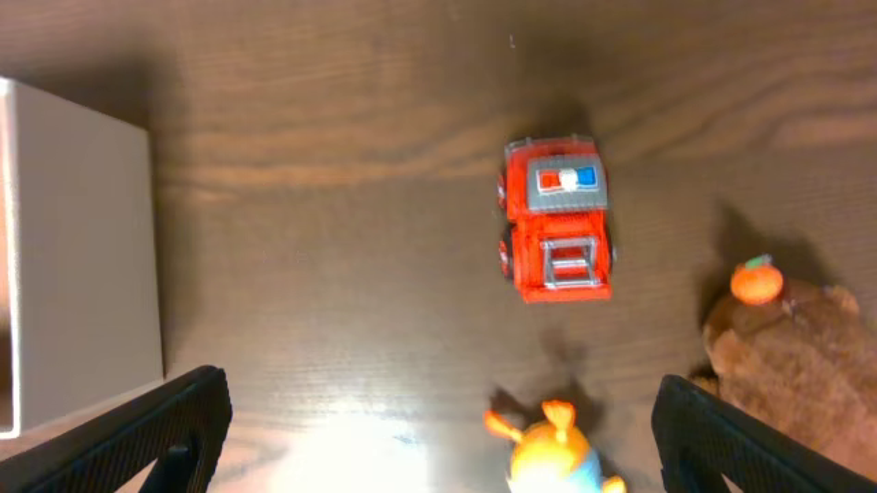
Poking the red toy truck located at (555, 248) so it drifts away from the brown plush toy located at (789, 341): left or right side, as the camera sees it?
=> right
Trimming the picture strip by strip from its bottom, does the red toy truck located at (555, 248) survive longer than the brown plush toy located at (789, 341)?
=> yes
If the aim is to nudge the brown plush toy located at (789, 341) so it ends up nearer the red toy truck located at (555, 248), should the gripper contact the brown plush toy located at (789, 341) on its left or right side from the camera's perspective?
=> right
